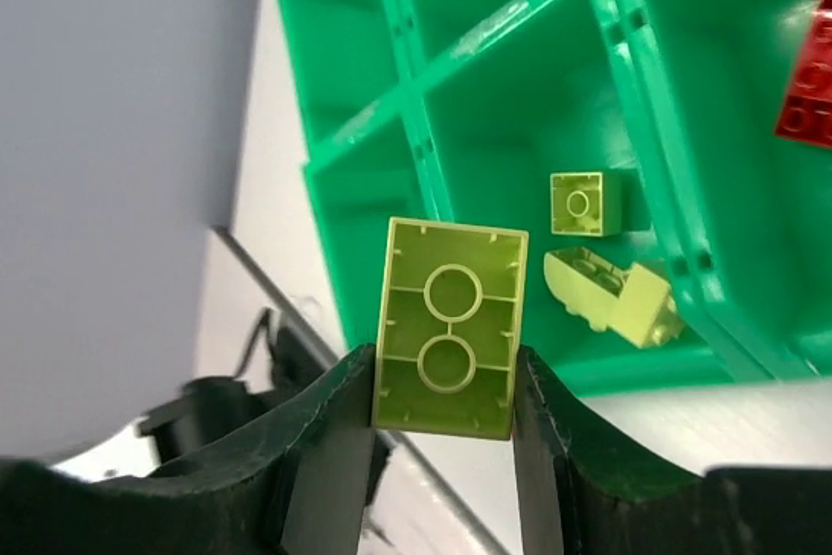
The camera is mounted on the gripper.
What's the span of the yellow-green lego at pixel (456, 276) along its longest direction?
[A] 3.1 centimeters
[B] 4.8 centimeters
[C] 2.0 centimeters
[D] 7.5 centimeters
B

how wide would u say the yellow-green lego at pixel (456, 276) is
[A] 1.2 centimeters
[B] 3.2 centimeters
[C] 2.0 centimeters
B

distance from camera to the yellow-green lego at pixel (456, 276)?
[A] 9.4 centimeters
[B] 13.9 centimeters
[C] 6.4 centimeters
B

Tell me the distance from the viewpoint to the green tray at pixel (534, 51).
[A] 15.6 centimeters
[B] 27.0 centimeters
B

